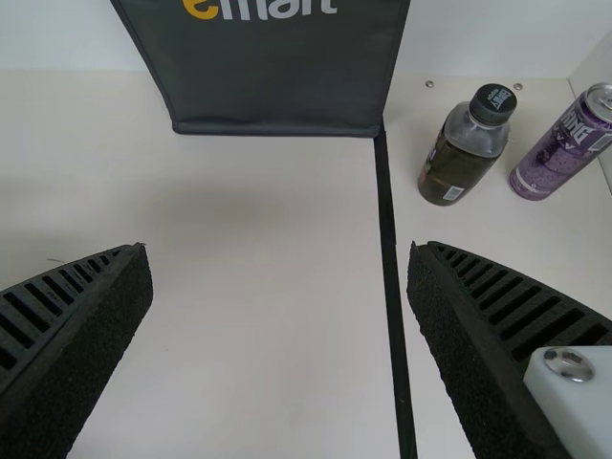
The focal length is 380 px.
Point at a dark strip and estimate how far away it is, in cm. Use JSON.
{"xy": [383, 176], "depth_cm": 51.7}
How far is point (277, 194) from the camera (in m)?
0.501
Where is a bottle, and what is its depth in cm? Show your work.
Pixel: (472, 138)
Edges: (441, 131), (497, 159)
Apparent size = √((497 - 441)² + (159 - 131)²) = 63 px
Physical size ≈ 6.4 cm
Depth = focal length × physical size / apparent size = 380 × 6.4 / 63 = 38.6 cm
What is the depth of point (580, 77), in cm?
58.6
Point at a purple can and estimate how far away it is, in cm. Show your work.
Pixel: (580, 134)
Edges: (551, 127), (589, 161)
Apparent size = √((589 - 551)² + (161 - 127)²) = 51 px
Physical size ≈ 5.5 cm
Depth = focal length × physical size / apparent size = 380 × 5.5 / 51 = 41.0 cm
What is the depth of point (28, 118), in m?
0.552
